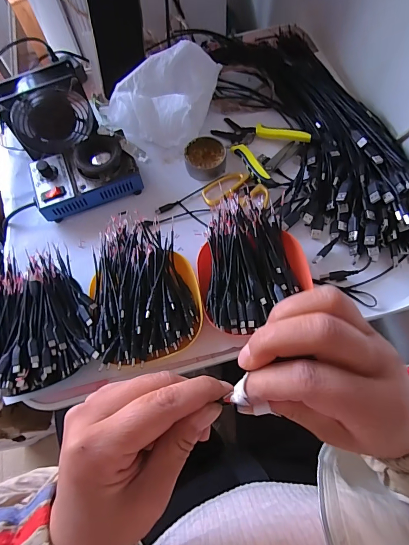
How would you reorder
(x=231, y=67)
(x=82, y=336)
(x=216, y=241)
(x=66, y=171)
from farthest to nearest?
(x=231, y=67) → (x=66, y=171) → (x=216, y=241) → (x=82, y=336)

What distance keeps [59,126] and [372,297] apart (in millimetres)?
511

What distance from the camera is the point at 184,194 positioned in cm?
51.3

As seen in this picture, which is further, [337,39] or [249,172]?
[337,39]

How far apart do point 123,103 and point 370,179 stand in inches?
14.93

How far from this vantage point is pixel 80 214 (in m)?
0.516

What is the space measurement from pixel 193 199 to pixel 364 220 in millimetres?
238

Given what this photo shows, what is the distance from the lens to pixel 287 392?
159 millimetres

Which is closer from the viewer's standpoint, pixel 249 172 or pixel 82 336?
pixel 82 336

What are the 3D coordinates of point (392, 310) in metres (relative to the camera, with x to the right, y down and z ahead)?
(0.234, 0.047, 0.423)

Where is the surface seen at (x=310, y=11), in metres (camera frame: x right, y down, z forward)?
(0.198, -0.489, 0.633)

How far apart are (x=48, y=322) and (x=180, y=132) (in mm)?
335

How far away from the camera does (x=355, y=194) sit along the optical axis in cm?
46.1

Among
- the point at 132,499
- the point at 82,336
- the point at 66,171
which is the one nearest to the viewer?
the point at 132,499

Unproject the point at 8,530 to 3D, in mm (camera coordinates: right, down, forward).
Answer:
(-115, 151, 198)

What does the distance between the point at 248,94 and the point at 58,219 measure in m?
0.368

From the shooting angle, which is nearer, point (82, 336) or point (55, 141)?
point (82, 336)

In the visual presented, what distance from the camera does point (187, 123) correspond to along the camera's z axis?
0.512 meters

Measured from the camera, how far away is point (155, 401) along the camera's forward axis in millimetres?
174

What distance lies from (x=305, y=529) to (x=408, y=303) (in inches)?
11.68

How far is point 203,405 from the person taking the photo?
0.182m

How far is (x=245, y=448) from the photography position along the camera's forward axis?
0.454m

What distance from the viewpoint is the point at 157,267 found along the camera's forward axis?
42.1cm
